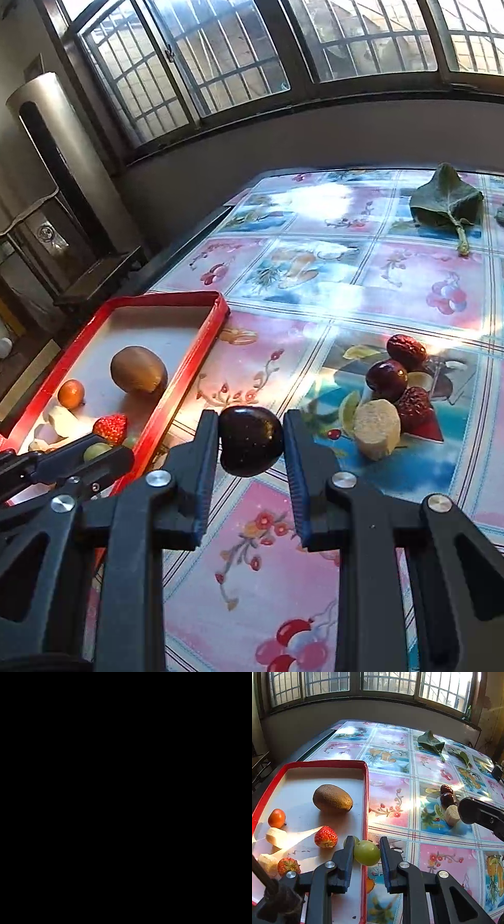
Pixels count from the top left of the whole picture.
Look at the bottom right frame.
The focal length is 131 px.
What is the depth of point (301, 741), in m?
1.283
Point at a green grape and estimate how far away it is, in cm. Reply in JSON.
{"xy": [367, 852], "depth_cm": 10.2}
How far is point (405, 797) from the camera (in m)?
0.239
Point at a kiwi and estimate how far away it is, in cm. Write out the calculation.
Pixel: (332, 798)
Edges: (312, 799), (352, 799)
Apparent size = 352 - 312 = 40 px
Real size ≈ 6.0 cm
Distance = focal length × real size / apparent size = 131 × 6.0 / 40 = 19.6 cm
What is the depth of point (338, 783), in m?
0.252
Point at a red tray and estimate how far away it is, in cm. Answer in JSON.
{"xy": [366, 798], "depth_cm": 19.2}
